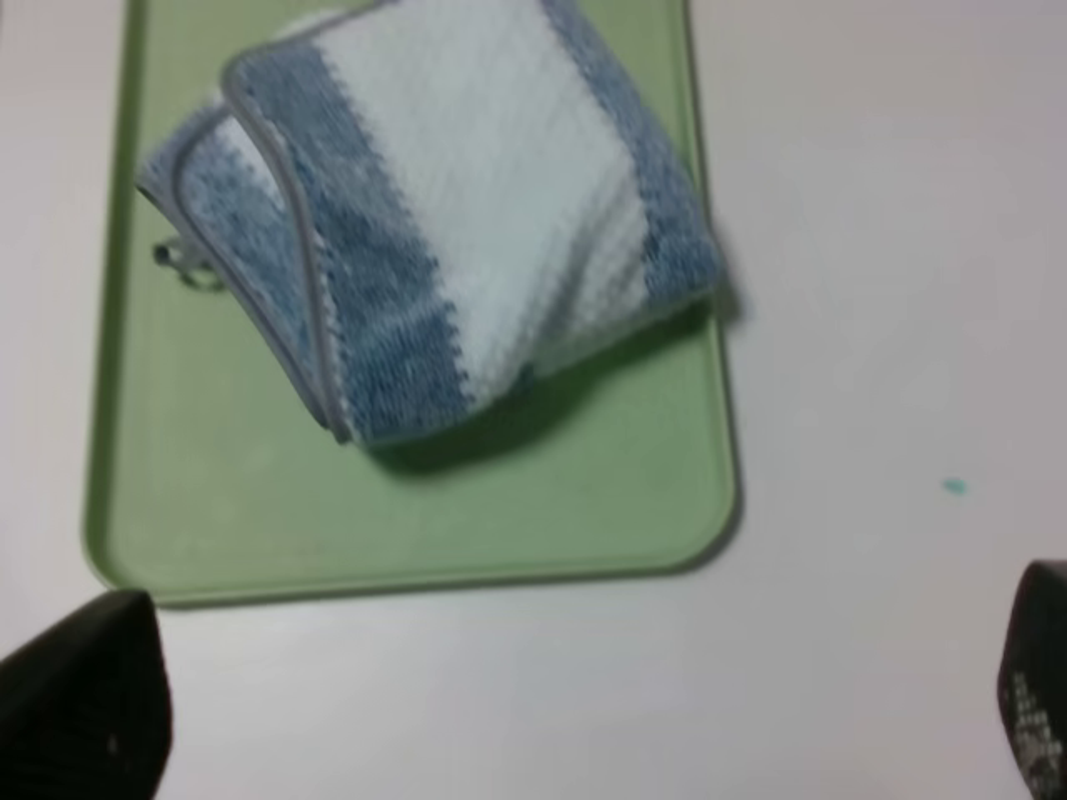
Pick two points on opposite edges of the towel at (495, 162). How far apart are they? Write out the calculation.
Real size ≈ 18.0 cm
Opposite edges: (238, 296), (636, 90)
Size in pixels = √((636 - 238)² + (296 - 90)²) = 448 px
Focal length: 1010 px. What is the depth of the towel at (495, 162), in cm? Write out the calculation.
Depth = focal length · real size / size in pixels = 1010 · 18.0 / 448 = 40.6 cm
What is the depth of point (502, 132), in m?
0.40
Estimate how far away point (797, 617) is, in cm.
40.5
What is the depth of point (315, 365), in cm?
38.0
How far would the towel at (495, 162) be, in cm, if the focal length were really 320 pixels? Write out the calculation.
Depth = focal length · real size / size in pixels = 320 · 18.0 / 448 = 12.9 cm
